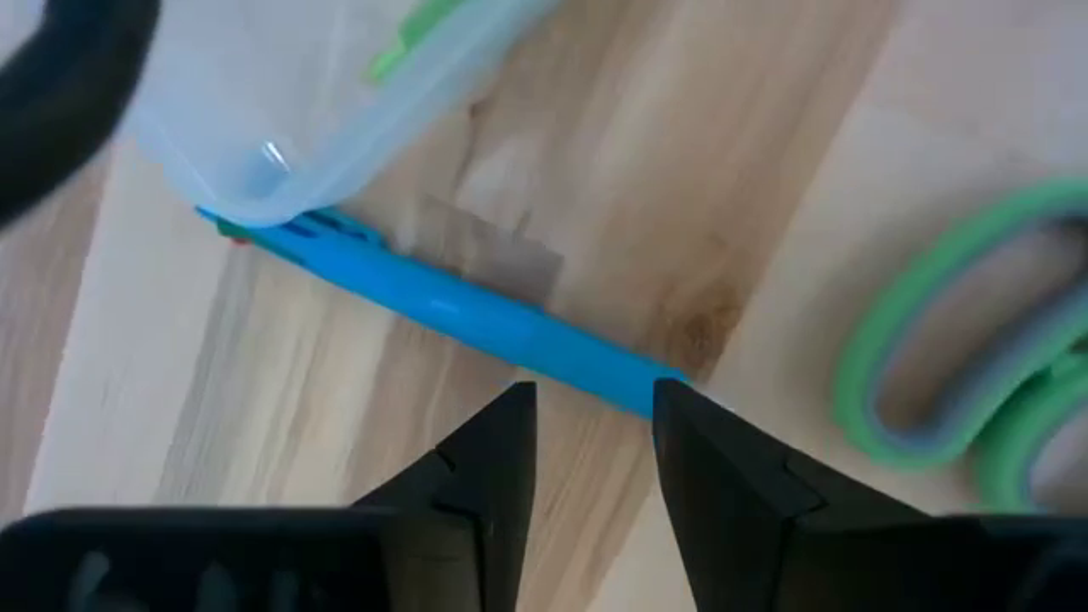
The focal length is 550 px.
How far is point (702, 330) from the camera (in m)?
0.134
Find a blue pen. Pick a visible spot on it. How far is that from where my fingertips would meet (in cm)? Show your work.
Where the fingertips would meet: pixel (598, 408), depth ≈ 11.0 cm
Blue pen: pixel (444, 310), depth ≈ 13.3 cm
Forward = object depth - fingertip depth = 13.3 - 11.0 = 2.3 cm
Right of the fingertips ≈ -3.5 cm
Down from the fingertips ≈ -1.9 cm
Total distance = √(forward² + right² + down²) = √(2.3² + (-3.5)² + (-1.9)²) = 4.6 cm
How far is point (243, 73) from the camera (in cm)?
14.1
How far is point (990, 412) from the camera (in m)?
0.116
